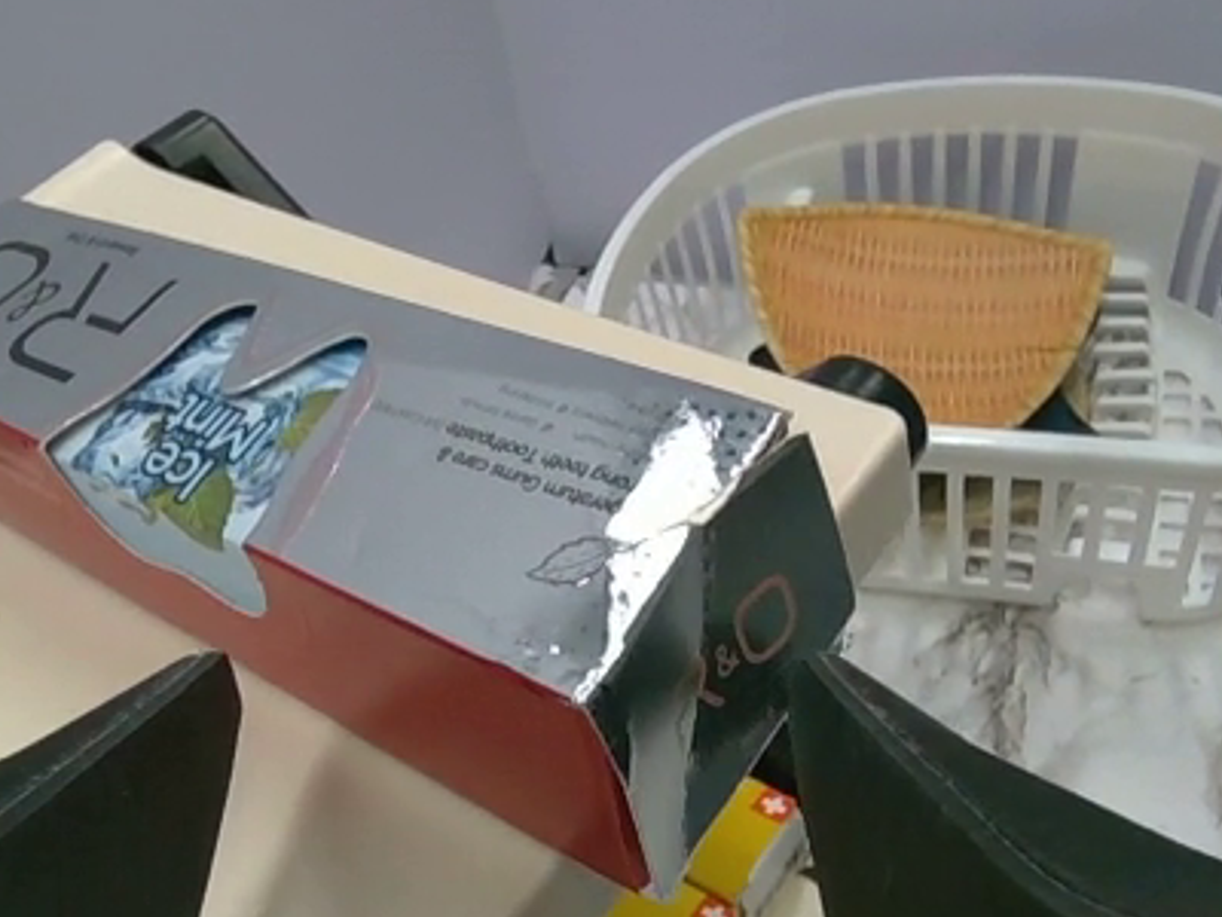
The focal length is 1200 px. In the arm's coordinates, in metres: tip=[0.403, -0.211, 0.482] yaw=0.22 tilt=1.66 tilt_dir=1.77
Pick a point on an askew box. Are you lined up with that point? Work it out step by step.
Askew box: pixel (545, 560)
Where the gripper would land if it went straight down: (497, 679)
Error right in the image ≈ 0.010 m
Error up in the image ≈ 0.000 m
Image right, in the arm's axes = (cos(yaw), sin(yaw)) = (cos(0.22), sin(0.22)) = (0.976, 0.218)
Image up, in the arm's axes = (-sin(yaw), cos(yaw)) = (-0.218, 0.976)
Move = error right · image right + error up · image up = 0.010 · (0.976, 0.218) + 0.000 · (-0.218, 0.976) = (0.010, 0.002) m
Target = tip + move = (0.403, -0.211) + (0.010, 0.002) = (0.413, -0.209) m
Length of the move = √(0.010² + 0.002²) = 0.010 m
Lined up (within 0.02 m)? 0.010 < 0.02, so yes
